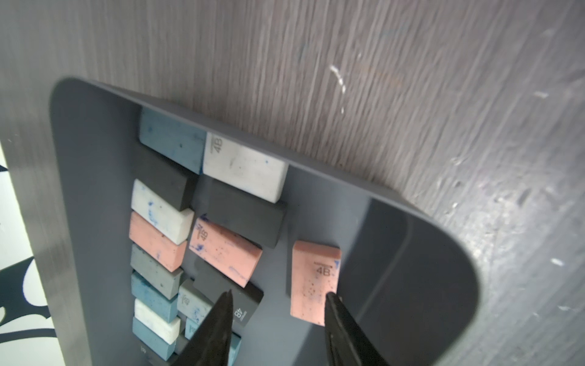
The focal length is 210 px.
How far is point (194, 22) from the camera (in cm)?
10.5
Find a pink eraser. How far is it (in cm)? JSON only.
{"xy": [315, 260], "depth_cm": 10.6}
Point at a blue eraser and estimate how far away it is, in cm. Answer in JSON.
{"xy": [169, 136], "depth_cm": 11.7}
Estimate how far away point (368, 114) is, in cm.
9.0
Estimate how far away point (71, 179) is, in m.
0.116
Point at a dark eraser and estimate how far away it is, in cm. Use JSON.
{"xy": [242, 212], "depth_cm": 11.3}
